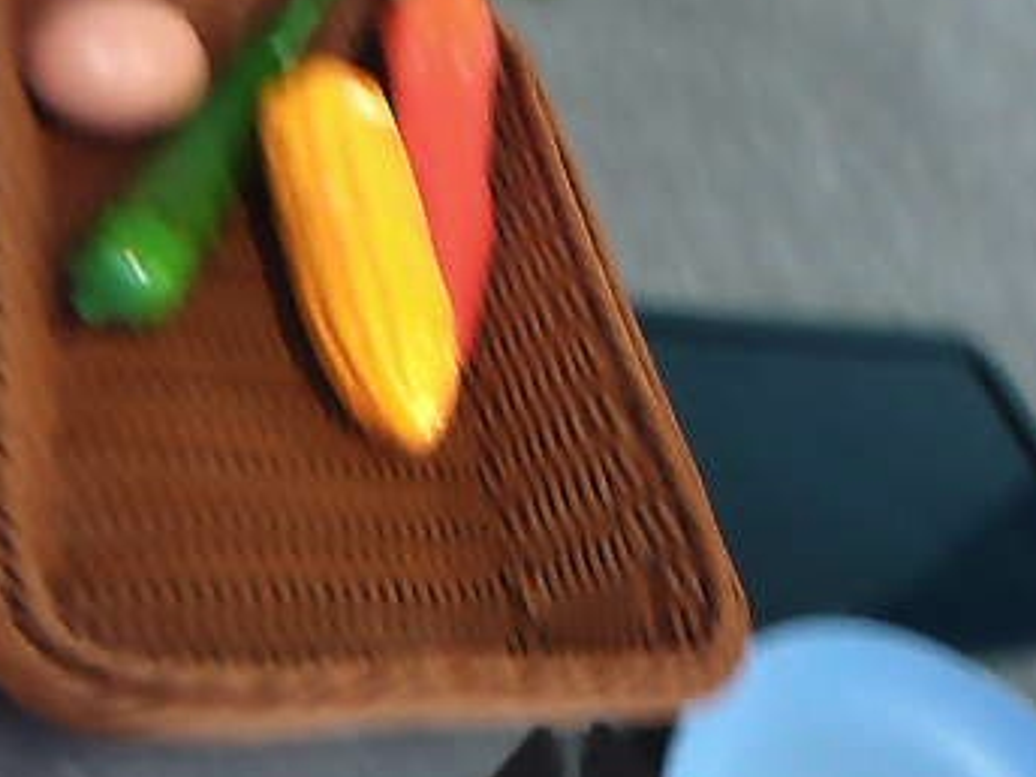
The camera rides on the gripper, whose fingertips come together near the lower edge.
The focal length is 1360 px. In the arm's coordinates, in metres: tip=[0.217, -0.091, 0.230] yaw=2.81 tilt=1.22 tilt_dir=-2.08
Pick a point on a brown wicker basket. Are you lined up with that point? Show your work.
Brown wicker basket: at (314, 558)
Where the gripper would land if it went straight down: below the image
Offset right in the image ≈ 0.011 m
Offset up in the image ≈ 0.184 m
Image right, in the arm's axes = (cos(yaw), sin(yaw)) = (cos(2.81), sin(2.81)) = (-0.946, 0.326)
Image up, in the arm's axes = (-sin(yaw), cos(yaw)) = (-0.326, -0.946)
Move = offset right · image right + offset up · image up = 0.011 · (-0.946, 0.326) + 0.184 · (-0.326, -0.946) = (-0.070, -0.170) m
Goal = tip + move = (0.217, -0.091) + (-0.070, -0.170) = (0.147, -0.261) m
Length of the move = √((-0.070)² + (-0.170)²) = 0.184 m
Lined up (within 0.02 m)? 0.184 ≥ 0.02, so no
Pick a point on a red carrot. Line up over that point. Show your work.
Red carrot: at (447, 85)
Where the gripper would land if it went straight down: below the image
Offset right in the image ≈ 0.012 m
Offset up in the image ≈ 0.337 m
Image right, in the arm's axes = (cos(yaw), sin(yaw)) = (cos(2.81), sin(2.81)) = (-0.946, 0.326)
Image up, in the arm's axes = (-sin(yaw), cos(yaw)) = (-0.326, -0.946)
Move = offset right · image right + offset up · image up = 0.012 · (-0.946, 0.326) + 0.337 · (-0.326, -0.946) = (-0.121, -0.315) m
Goal = tip + move = (0.217, -0.091) + (-0.121, -0.315) = (0.096, -0.406) m
Length of the move = √((-0.121)² + (-0.315)²) = 0.337 m
Already lined up (within 0.02 m)? 0.337 ≥ 0.02, so no
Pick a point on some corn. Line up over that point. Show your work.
Corn: at (362, 251)
Where the gripper would land if it went straight down: below the image
Offset right in the image ≈ -0.002 m
Offset up in the image ≈ 0.258 m
Image right, in the arm's axes = (cos(yaw), sin(yaw)) = (cos(2.81), sin(2.81)) = (-0.946, 0.326)
Image up, in the arm's axes = (-sin(yaw), cos(yaw)) = (-0.326, -0.946)
Move = offset right · image right + offset up · image up = -0.002 · (-0.946, 0.326) + 0.258 · (-0.326, -0.946) = (-0.082, -0.245) m
Goal = tip + move = (0.217, -0.091) + (-0.082, -0.245) = (0.135, -0.336) m
Length of the move = √((-0.082)² + (-0.245)²) = 0.258 m
Already lined up (within 0.02 m)? 0.258 ≥ 0.02, so no
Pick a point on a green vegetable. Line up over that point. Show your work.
Green vegetable: at (185, 203)
Where the gripper would land if it went straight down: below the image
Offset right in the image ≈ -0.053 m
Offset up in the image ≈ 0.264 m
Image right, in the arm's axes = (cos(yaw), sin(yaw)) = (cos(2.81), sin(2.81)) = (-0.946, 0.326)
Image up, in the arm's axes = (-sin(yaw), cos(yaw)) = (-0.326, -0.946)
Move = offset right · image right + offset up · image up = -0.053 · (-0.946, 0.326) + 0.264 · (-0.326, -0.946) = (-0.036, -0.267) m
Goal = tip + move = (0.217, -0.091) + (-0.036, -0.267) = (0.181, -0.358) m
Length of the move = √((-0.036)² + (-0.267)²) = 0.269 m
Already lined up (within 0.02 m)? 0.269 ≥ 0.02, so no
